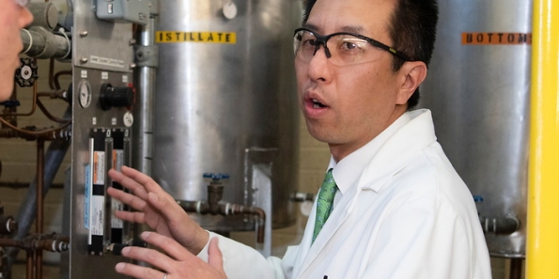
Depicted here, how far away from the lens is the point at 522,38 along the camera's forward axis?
2493 millimetres

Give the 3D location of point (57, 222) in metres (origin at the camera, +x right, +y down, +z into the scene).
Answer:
(-0.92, 0.34, 3.40)

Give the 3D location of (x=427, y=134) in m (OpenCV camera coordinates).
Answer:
(0.25, -0.01, 1.49)

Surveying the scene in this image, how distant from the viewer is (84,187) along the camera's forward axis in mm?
1984

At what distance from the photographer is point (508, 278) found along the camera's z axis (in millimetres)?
2863

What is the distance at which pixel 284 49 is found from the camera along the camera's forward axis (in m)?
2.76

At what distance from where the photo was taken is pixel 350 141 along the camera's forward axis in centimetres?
154

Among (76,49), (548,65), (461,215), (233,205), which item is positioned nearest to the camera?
(548,65)

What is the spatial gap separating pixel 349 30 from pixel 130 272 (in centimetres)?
58

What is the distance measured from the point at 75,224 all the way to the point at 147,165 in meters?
0.45

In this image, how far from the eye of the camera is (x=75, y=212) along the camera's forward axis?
195 centimetres

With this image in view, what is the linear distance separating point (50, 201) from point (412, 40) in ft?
7.20

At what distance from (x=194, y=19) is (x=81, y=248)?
34.5 inches

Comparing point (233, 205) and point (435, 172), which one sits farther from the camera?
point (233, 205)

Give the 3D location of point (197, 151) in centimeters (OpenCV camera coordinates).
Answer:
(-25, 4, 259)

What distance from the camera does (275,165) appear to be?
2.76 m

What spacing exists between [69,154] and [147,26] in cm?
99

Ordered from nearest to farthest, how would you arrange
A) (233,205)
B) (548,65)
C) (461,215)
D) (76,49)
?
(548,65), (461,215), (76,49), (233,205)

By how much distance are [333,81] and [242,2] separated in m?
1.17

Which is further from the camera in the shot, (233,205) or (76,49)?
(233,205)

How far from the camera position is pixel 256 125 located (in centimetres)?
268

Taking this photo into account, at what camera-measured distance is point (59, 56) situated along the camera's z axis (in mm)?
2119

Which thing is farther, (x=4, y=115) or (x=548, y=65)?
(x=4, y=115)
